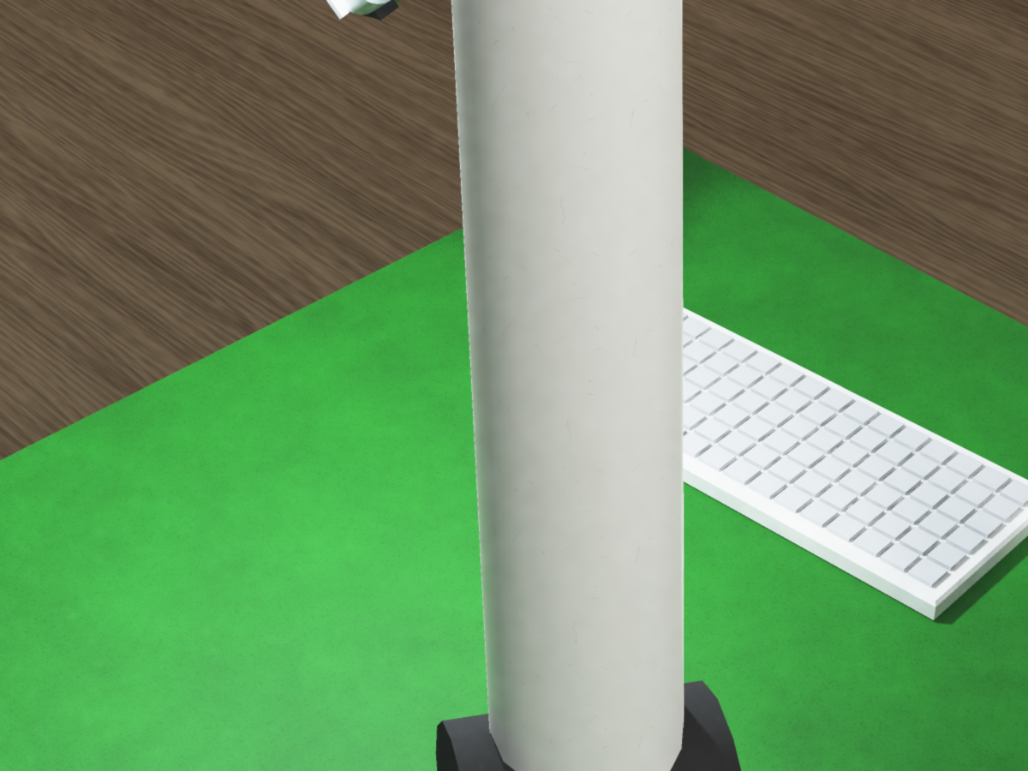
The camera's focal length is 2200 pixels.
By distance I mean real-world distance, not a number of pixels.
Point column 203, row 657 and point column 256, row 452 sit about 0.6 feet from each other.
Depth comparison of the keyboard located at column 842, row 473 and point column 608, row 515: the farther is the keyboard located at column 842, row 473.
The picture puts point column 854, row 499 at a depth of 4.3 feet.
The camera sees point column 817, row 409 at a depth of 4.5 feet.
